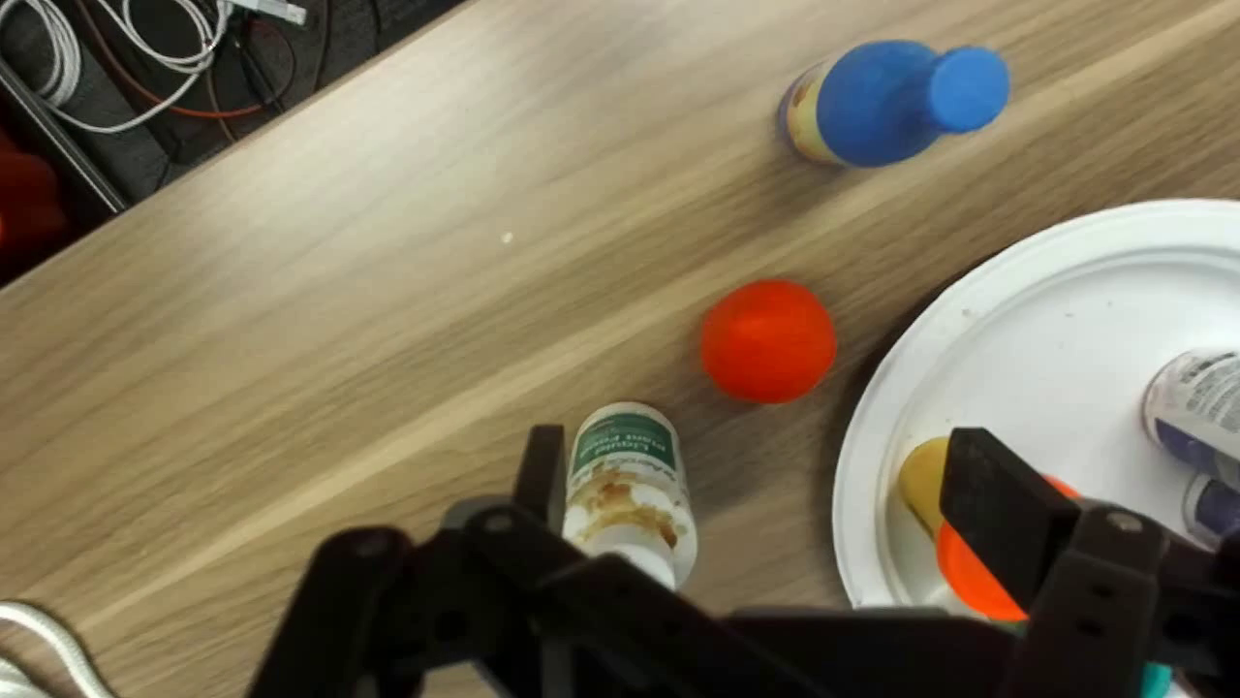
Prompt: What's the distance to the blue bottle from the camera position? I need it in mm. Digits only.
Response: 170

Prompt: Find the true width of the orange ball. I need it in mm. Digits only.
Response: 44

